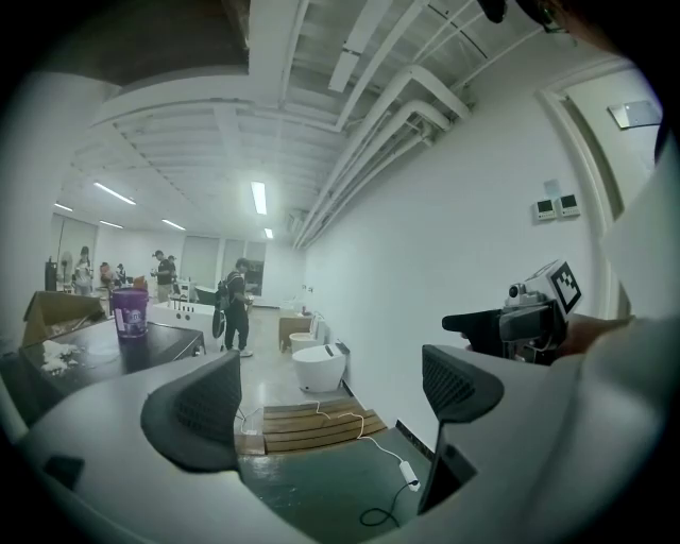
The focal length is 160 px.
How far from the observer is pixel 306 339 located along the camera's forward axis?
2502 mm

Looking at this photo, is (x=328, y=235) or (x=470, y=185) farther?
(x=328, y=235)

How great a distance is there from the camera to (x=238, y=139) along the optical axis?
4.242 feet

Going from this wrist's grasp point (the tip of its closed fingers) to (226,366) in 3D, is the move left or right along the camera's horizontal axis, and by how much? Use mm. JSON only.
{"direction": "left", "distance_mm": 72}

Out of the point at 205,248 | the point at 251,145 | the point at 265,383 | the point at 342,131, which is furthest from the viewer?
the point at 205,248

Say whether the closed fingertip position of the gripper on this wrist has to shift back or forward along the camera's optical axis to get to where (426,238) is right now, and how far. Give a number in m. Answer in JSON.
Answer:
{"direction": "forward", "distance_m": 0.888}

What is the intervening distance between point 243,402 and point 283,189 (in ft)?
10.036

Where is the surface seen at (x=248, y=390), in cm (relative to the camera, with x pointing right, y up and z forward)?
(-101.3, -137.1, 150.7)

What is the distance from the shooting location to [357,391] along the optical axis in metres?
1.547

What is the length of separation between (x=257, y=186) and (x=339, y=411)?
2.746 meters

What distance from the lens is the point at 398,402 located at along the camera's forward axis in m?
0.995

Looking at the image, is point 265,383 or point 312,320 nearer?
point 265,383

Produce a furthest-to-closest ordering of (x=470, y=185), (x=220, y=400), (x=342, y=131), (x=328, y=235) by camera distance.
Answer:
1. (x=328, y=235)
2. (x=342, y=131)
3. (x=470, y=185)
4. (x=220, y=400)

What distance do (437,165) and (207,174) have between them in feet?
9.978

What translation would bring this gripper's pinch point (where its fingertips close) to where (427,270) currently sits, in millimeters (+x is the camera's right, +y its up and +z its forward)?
(610, 78, 865)

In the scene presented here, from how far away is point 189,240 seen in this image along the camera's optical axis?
4301 millimetres

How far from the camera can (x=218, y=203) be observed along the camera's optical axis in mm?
2953

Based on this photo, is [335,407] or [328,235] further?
[328,235]

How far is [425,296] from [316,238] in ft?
11.939

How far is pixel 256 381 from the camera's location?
1.698 meters

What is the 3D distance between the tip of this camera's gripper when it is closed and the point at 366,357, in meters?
1.652

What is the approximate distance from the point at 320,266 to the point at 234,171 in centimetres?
242.3

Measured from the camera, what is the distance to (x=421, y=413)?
0.787 meters

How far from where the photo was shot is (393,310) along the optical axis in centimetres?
124.7

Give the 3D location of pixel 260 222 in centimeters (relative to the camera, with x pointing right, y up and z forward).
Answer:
(-201.5, 141.8, 406.7)

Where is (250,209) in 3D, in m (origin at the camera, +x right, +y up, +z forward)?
(-1.933, 1.482, 3.300)

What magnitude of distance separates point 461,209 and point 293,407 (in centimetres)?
212.6
